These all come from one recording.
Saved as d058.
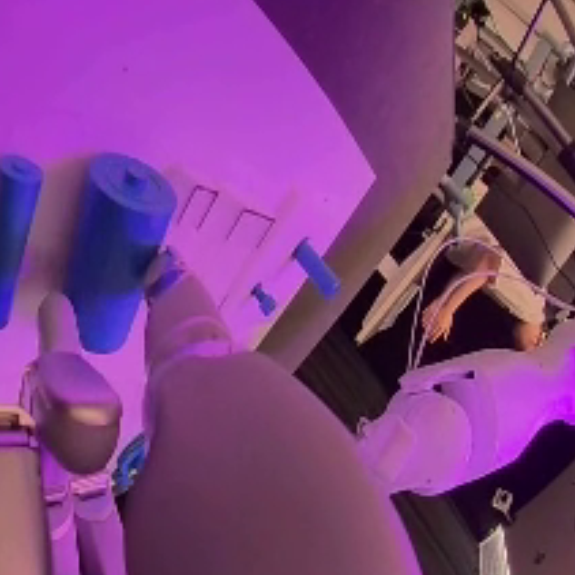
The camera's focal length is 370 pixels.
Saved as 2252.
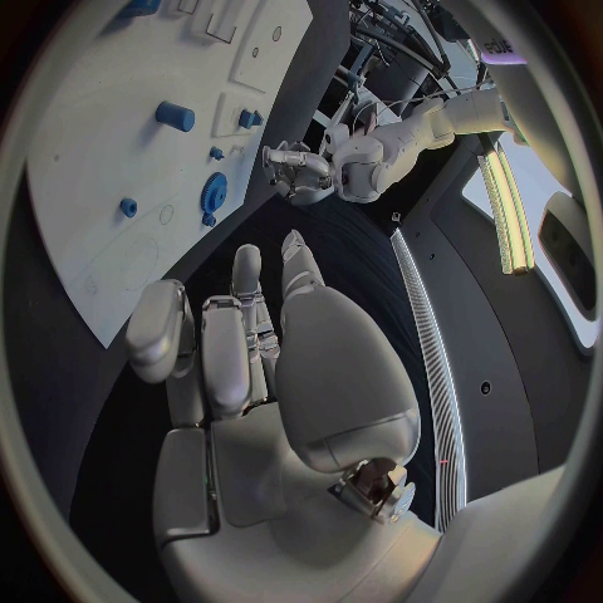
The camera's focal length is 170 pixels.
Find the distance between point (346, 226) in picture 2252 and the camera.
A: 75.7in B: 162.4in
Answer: A
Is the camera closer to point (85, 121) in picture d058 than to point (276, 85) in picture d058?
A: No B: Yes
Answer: B
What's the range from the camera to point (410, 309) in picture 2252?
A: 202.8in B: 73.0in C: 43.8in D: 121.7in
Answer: B
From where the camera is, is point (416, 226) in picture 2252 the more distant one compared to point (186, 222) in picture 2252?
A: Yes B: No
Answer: A
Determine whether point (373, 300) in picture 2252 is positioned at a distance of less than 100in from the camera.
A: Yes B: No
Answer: A
